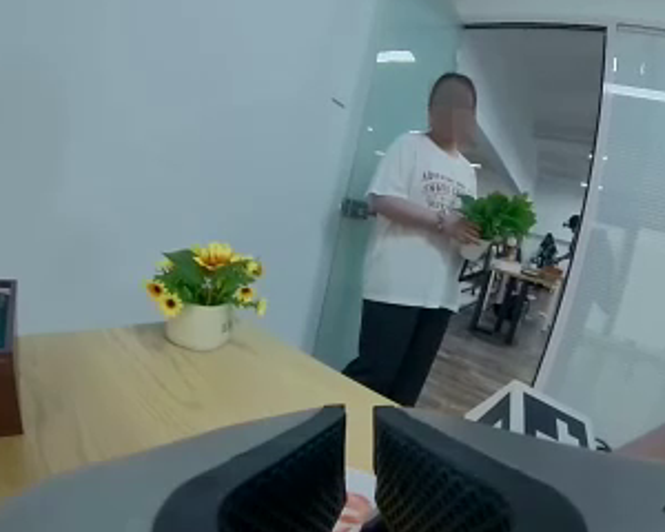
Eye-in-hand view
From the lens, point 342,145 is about 1.276 meters away.
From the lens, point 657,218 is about 1.227 meters away.
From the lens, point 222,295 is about 0.550 meters away.
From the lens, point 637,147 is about 1.246 meters away.
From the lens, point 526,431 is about 0.155 meters away.
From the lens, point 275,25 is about 0.898 meters away.
